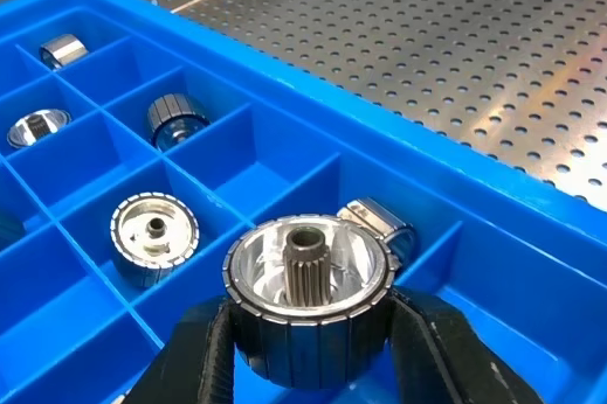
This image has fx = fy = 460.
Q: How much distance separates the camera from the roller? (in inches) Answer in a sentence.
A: I'd say 3.7 inches.
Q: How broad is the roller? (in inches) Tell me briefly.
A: About 1.2 inches.
